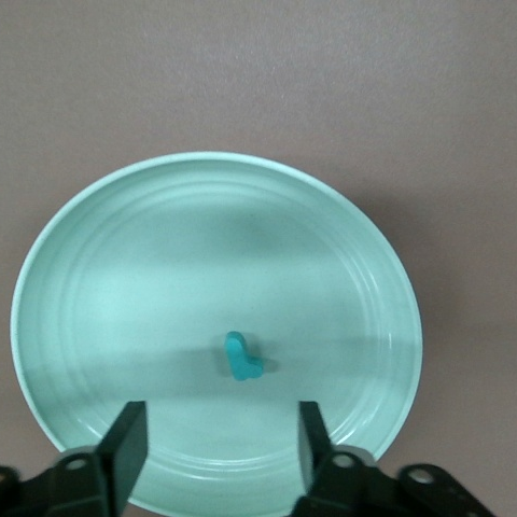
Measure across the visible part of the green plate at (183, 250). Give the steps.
True span ~ 19.4 cm
Edges: (12, 334), (420, 334)
Apparent span = 420 - 12 = 408 px
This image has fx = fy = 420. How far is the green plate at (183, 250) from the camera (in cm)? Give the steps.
Distance = focal length * true span / apparent span = 420 * 19.4 / 408 = 20.0 cm
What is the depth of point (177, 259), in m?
0.209
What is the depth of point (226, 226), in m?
0.203
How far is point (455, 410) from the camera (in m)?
0.233
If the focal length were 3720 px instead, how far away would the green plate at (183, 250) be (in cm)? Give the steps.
Distance = focal length * true span / apparent span = 3720 * 19.4 / 408 = 176.9 cm
